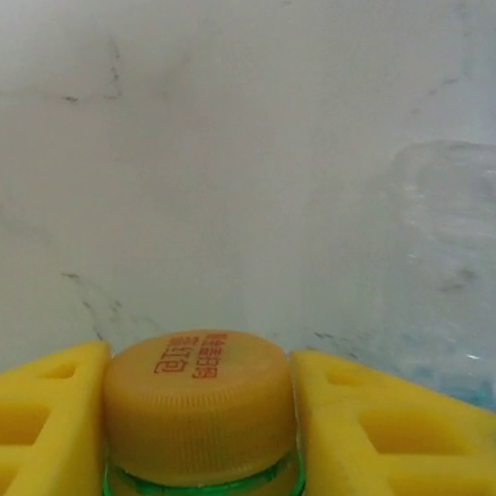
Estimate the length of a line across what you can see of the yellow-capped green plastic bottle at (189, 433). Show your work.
Actual size ≈ 3.0 cm
Endpoints: (106, 435), (300, 431)
Size in the image = sqrt((300 - 106)^2 + (435 - 431)^2) = 194 px
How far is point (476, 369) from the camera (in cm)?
16.8
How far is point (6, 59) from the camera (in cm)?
10.4
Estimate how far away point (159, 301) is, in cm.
12.3
